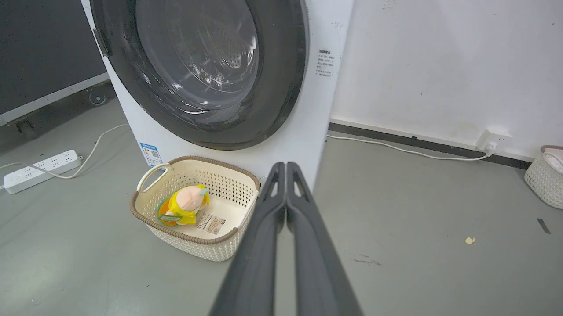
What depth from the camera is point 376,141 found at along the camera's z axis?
40.78 inches

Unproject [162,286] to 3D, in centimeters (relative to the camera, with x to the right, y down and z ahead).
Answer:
(-29.1, 32.4, 51.8)

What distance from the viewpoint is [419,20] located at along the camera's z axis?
73.1 centimetres

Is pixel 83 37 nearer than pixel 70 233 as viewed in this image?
No

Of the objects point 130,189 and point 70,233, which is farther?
point 130,189

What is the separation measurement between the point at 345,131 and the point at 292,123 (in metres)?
0.645

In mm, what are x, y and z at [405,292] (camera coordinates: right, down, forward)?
(318, 350, 532)

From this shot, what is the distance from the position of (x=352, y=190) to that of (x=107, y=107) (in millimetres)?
1395

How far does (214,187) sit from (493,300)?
82.7 cm

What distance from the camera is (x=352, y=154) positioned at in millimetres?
961

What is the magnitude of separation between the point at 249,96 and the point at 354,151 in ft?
2.187

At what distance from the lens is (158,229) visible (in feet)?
1.563

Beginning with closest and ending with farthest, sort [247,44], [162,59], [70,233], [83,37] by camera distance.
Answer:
1. [247,44]
2. [162,59]
3. [70,233]
4. [83,37]

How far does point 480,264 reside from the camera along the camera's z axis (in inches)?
23.16

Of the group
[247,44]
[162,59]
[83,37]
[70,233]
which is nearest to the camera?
[247,44]

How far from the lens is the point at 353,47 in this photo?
84.3 centimetres

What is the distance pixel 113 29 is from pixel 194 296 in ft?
2.115

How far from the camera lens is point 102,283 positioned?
1.687ft

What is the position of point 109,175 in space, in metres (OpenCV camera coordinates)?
(-0.650, 0.077, 0.802)

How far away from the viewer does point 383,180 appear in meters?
0.843

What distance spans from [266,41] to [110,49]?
1.282 ft

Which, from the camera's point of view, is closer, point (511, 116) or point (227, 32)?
point (227, 32)

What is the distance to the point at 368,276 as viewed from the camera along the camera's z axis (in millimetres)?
562
